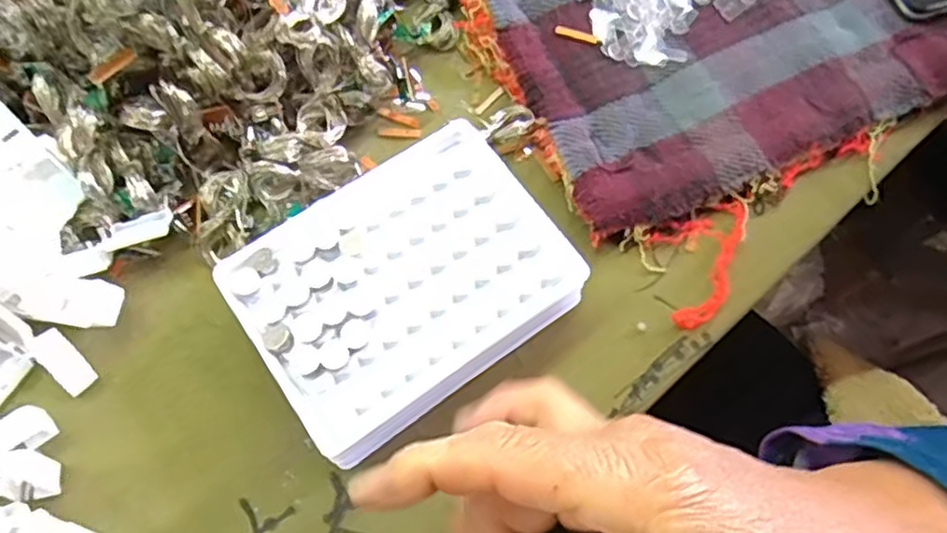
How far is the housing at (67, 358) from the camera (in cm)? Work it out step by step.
Edges: (36, 335), (89, 387)
Real size ≈ 3.1 cm
Size in the image = √((89 − 36)² + (387 − 335)²) = 74 px
Focal length ≈ 690 px
Depth = focal length × real size ÷ size in the image = 690 × 3.1 ÷ 74 = 28.9 cm
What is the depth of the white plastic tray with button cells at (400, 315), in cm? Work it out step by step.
Edges: (271, 375), (534, 199)
Real size ≈ 13.6 cm
Size in the image = √((534 − 271)² + (375 − 199)²) = 316 px
Depth = focal length × real size ÷ size in the image = 690 × 13.6 ÷ 316 = 29.7 cm
